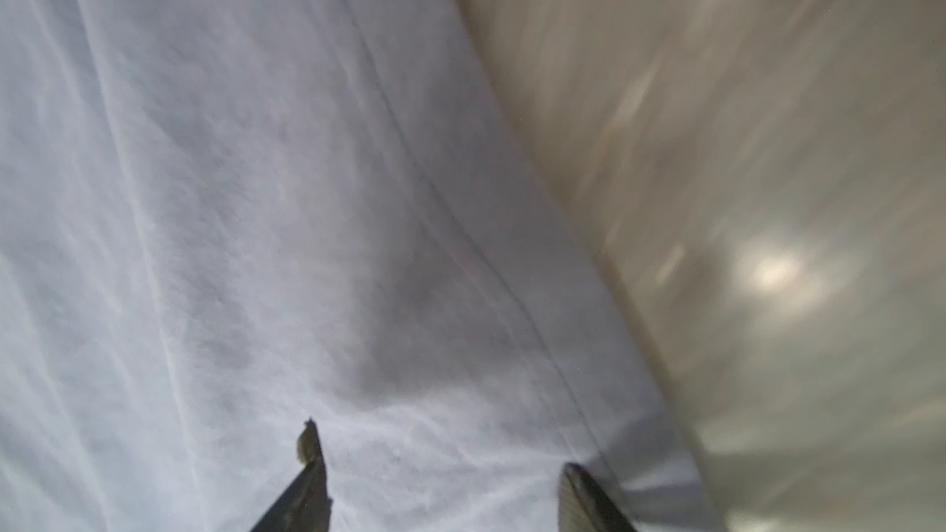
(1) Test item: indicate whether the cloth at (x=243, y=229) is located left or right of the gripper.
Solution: Left.
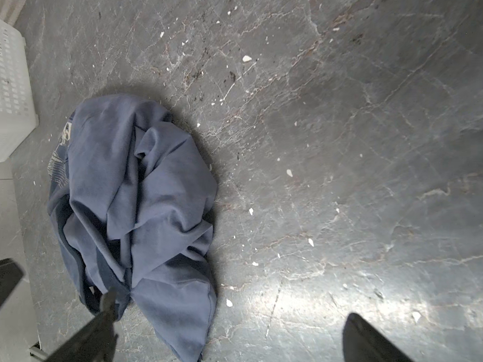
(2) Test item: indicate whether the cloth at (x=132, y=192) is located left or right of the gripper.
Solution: Left.
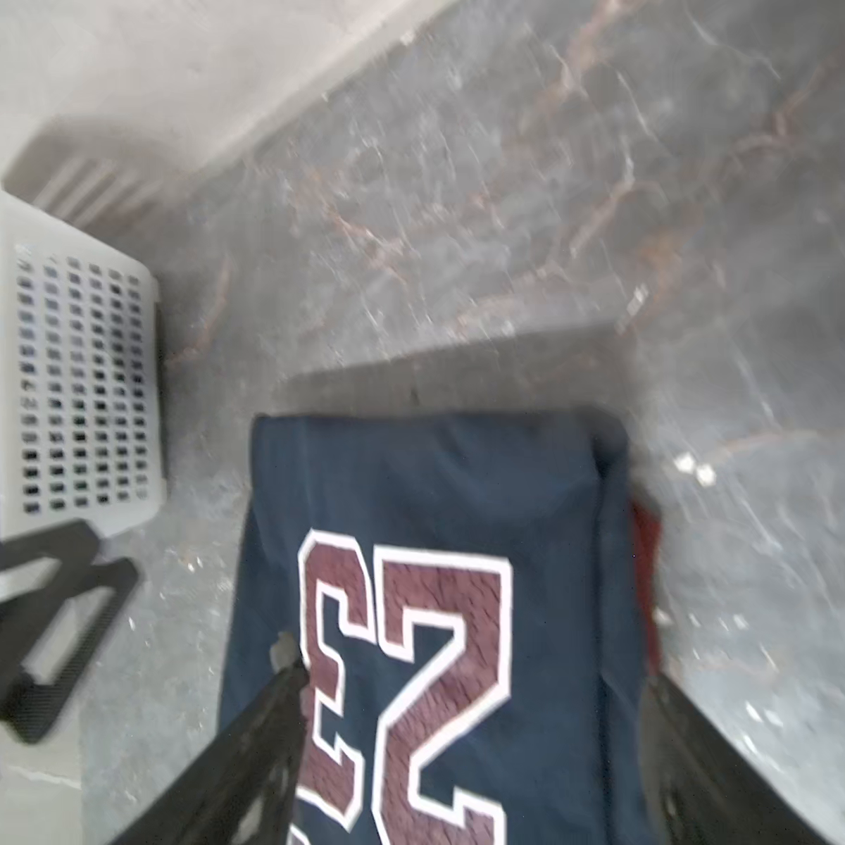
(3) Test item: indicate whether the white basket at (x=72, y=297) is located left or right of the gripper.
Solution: Left.
